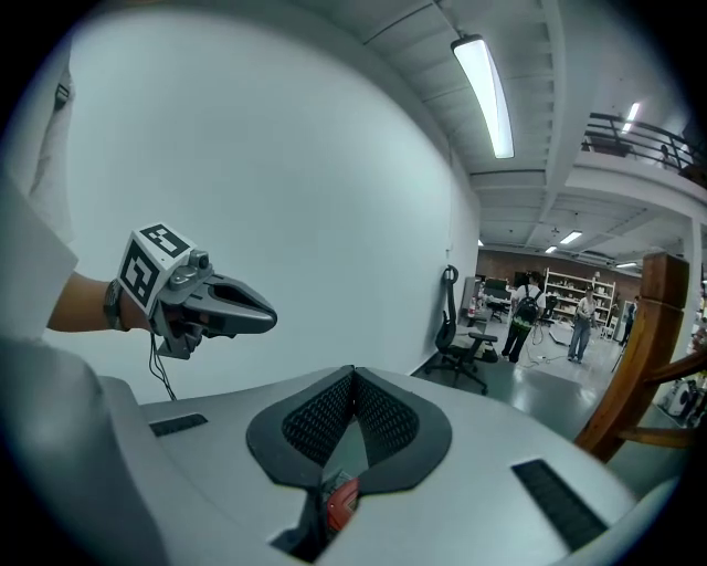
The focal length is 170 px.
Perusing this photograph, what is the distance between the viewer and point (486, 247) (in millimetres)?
5355

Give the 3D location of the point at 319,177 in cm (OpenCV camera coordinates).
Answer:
(-13.3, -40.3, 55.9)

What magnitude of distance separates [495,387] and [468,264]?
1.756 meters

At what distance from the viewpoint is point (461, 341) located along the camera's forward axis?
1.280 m

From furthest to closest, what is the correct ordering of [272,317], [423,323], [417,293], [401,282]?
[423,323] → [417,293] → [401,282] → [272,317]

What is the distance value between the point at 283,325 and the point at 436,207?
1.401 m

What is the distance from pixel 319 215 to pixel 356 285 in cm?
35.5

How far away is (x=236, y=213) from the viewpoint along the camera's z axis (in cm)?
41.0

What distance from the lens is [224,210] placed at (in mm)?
385

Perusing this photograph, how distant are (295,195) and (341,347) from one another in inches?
27.24

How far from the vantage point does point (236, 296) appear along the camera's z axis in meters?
0.188

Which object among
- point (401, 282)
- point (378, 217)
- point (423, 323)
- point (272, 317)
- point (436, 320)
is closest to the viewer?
point (272, 317)

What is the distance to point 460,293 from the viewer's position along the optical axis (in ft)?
7.007

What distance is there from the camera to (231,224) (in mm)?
406

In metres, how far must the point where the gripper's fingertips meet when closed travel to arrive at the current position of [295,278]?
0.520

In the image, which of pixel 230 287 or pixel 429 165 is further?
pixel 429 165

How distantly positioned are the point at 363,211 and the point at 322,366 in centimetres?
74.7

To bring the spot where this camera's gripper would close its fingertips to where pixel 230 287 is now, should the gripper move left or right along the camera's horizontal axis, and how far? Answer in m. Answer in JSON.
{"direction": "left", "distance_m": 0.152}

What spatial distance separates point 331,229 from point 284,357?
0.541 meters

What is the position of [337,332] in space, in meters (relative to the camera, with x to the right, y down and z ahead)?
(-0.082, 0.223, 0.756)

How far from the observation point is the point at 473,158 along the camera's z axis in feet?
5.089

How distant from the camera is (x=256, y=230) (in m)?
0.460

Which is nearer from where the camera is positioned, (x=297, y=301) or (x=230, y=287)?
(x=230, y=287)

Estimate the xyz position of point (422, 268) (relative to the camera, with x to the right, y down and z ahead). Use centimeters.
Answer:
(50.9, -12.3, 120.4)

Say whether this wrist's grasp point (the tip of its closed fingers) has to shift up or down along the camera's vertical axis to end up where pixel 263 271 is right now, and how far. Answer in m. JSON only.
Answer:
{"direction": "up", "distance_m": 0.095}

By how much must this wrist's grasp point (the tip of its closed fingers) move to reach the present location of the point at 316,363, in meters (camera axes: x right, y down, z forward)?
(-0.167, 0.303, 0.597)
